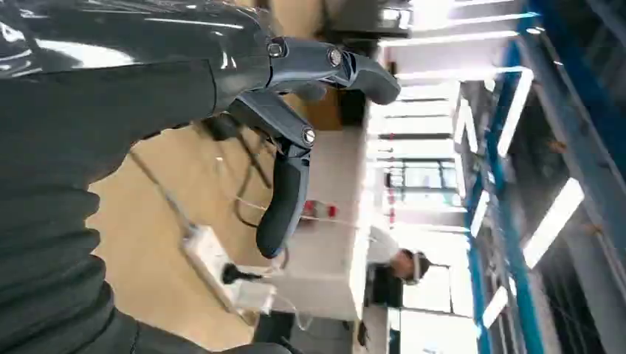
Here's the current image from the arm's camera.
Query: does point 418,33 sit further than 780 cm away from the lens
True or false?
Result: false
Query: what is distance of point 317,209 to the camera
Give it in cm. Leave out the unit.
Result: 87.4
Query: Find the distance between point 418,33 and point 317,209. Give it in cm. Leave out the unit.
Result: 378.9
